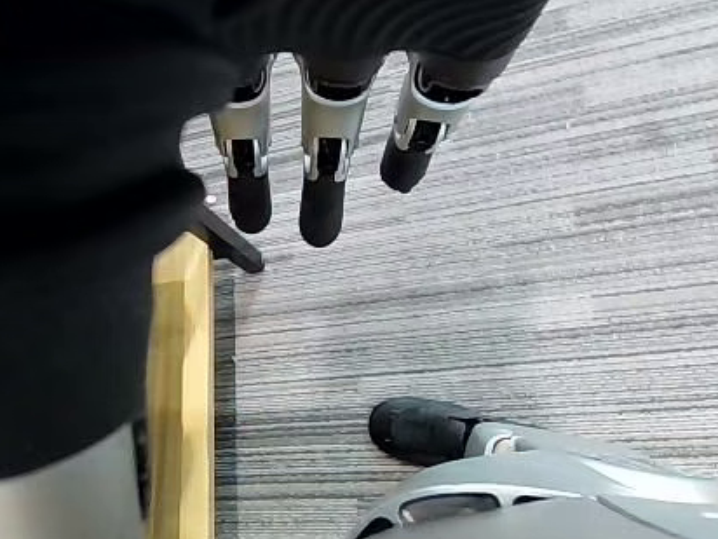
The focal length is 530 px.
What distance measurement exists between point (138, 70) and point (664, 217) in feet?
1.930

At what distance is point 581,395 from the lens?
1.706 ft

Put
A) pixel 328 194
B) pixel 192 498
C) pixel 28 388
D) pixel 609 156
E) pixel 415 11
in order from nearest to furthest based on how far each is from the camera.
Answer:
1. pixel 28 388
2. pixel 415 11
3. pixel 328 194
4. pixel 192 498
5. pixel 609 156

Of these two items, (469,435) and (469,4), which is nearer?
(469,4)

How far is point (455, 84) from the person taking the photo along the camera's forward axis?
10.9 centimetres

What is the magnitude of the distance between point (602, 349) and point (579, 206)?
143mm

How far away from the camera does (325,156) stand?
0.142 meters

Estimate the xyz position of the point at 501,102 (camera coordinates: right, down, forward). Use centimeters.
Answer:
(15.6, -18.7, 61.0)

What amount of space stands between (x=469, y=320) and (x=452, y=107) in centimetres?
44.9

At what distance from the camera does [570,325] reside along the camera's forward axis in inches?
21.13

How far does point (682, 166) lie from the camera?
551 mm

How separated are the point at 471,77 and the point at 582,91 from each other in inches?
21.89

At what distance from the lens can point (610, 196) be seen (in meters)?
0.558

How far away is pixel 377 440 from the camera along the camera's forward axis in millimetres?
539

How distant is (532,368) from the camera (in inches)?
20.99

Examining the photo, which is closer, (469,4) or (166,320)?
(469,4)

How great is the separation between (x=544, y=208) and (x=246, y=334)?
0.352 metres

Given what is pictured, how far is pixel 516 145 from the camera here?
59.3 cm

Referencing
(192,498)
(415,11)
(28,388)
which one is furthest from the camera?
(192,498)

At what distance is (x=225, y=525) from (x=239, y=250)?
11.79 inches

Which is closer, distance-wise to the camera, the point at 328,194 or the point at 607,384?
the point at 328,194

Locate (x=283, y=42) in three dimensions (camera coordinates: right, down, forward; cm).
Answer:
(-1.0, -3.0, 6.7)

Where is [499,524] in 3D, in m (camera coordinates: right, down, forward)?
(0.032, 0.060, 0.129)
